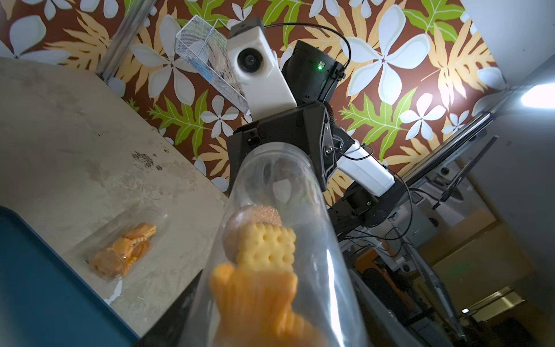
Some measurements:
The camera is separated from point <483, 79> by 63.6 cm.
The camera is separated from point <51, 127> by 41.1 cm.
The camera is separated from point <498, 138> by 54.6 cm.
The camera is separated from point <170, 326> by 6.2 cm.
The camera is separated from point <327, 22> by 61.0 cm.
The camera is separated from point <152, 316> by 32.8 cm.
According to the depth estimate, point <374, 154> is 71.5 cm from the camera.
